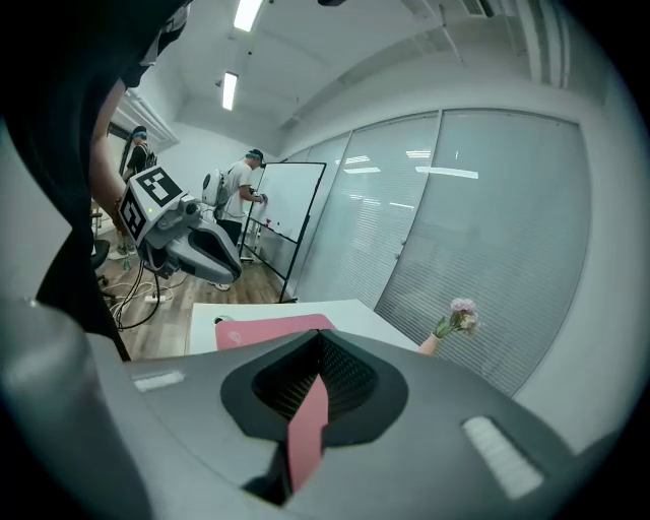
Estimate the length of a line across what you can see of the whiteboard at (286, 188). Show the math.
Physical span: about 85.8 cm
Endpoints: (272, 229), (297, 162)
Span in pixels = sqrt((297 - 272)^2 + (229 - 162)^2) = 72 px
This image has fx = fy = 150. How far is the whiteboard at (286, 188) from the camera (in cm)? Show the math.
Depth = focal length * physical span / span in pixels = 150 * 85.8 / 72 = 178.8 cm
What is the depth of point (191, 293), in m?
1.307
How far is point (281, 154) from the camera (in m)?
3.558
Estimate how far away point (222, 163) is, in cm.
302.6
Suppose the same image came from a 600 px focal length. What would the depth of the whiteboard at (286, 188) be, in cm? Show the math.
Depth = focal length * physical span / span in pixels = 600 * 85.8 / 72 = 715.0 cm
